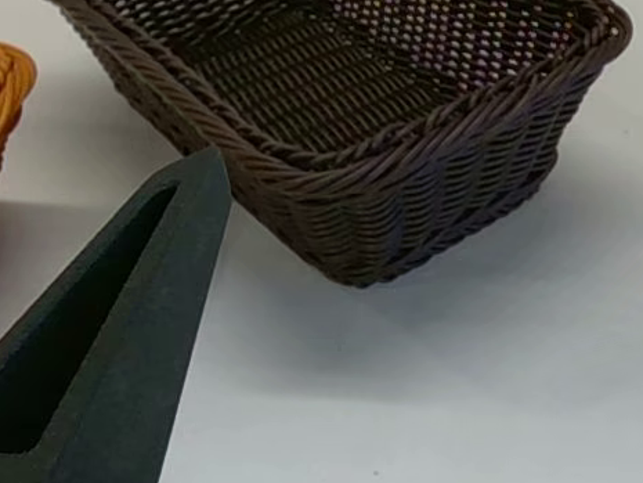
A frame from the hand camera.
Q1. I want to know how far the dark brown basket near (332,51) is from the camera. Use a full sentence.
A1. The camera is separated from the dark brown basket near (332,51) by 22.8 inches.

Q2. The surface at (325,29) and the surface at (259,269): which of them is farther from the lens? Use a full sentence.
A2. Looking at the surface at (325,29) and the surface at (259,269), the one further back is the surface at (325,29).

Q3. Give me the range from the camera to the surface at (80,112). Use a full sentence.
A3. Measured from the camera, the surface at (80,112) is 21.9 inches away.

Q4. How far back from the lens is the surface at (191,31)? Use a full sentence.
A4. Along the camera's viewing axis, the surface at (191,31) is 23.2 inches out.

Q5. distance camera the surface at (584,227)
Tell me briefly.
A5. The depth of the surface at (584,227) is 18.0 inches.

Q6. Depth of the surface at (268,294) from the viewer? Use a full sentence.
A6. From the viewpoint of this photo, the surface at (268,294) is 17.0 inches away.

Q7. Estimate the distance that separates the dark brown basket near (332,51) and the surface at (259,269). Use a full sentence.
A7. distance from the dark brown basket near (332,51) to the surface at (259,269) is roughly 7.7 inches

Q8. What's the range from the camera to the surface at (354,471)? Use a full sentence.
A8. The range from the camera to the surface at (354,471) is 13.9 inches.

